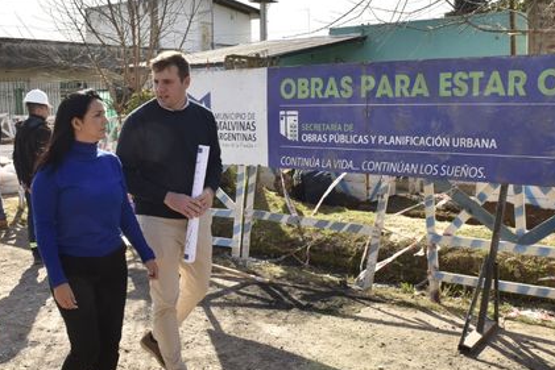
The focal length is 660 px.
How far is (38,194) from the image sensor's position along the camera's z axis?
3167 mm

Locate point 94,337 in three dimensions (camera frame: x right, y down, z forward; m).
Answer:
(-0.92, 0.77, 3.32)

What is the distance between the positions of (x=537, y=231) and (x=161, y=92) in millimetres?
3251

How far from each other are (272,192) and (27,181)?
11.5 feet

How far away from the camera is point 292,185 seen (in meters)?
10.9

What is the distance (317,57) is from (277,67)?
10626mm

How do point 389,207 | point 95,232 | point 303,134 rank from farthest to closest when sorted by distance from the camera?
point 389,207 > point 303,134 > point 95,232

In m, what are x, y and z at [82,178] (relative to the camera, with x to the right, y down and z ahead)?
(-0.96, -0.03, 3.25)

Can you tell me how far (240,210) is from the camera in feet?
24.2

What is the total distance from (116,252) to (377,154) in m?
3.07

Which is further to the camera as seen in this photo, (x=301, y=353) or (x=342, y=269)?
(x=342, y=269)

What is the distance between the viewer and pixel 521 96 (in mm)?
4920

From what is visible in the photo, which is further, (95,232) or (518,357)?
(518,357)

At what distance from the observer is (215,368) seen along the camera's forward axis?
4.56 m

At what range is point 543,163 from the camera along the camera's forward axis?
4.91 m

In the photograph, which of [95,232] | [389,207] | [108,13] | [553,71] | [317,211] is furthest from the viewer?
[108,13]

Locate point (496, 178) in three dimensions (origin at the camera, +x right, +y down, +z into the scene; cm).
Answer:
(171, -5, 513)

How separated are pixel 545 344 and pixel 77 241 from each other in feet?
11.6

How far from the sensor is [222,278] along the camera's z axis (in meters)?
6.72

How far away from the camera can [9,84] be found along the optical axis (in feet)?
86.8

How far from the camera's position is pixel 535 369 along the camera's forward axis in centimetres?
447

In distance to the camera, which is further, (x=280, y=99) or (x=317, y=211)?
(x=317, y=211)

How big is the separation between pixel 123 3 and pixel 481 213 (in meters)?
8.83
